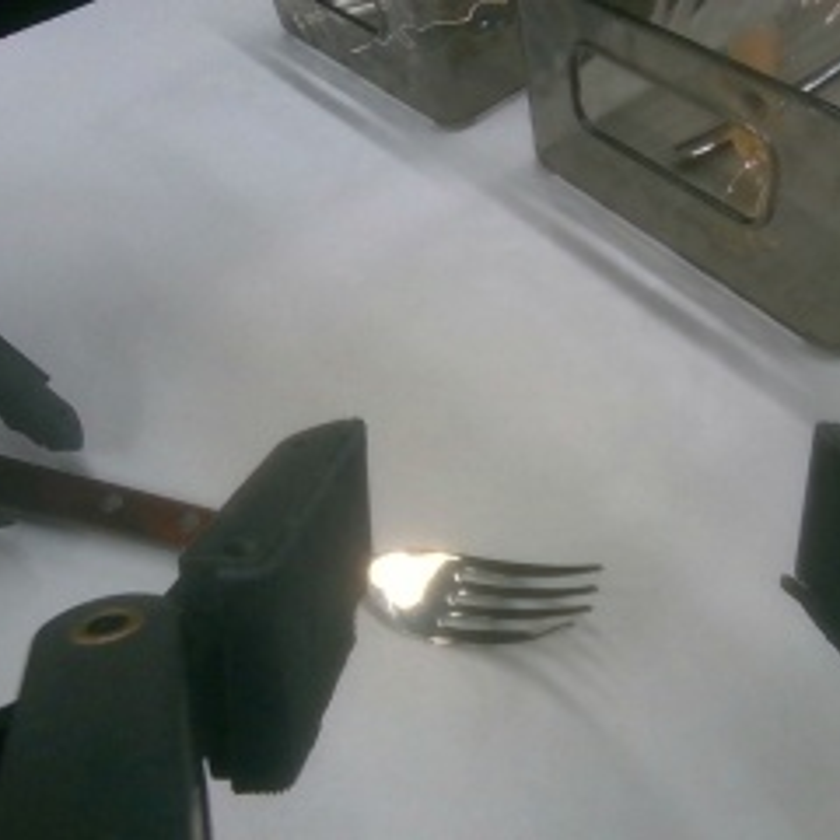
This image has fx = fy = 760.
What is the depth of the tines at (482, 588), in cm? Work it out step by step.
Real size ≈ 2.2 cm
Opposite edges: (478, 642), (485, 558)
Size in the image = √((485 − 478)² + (642 − 558)²) = 84 px
Distance = focal length × real size / size in the image = 760 × 2.2 / 84 = 19.9 cm
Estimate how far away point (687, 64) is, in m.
0.20
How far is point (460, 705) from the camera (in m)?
0.18
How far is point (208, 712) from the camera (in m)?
0.07
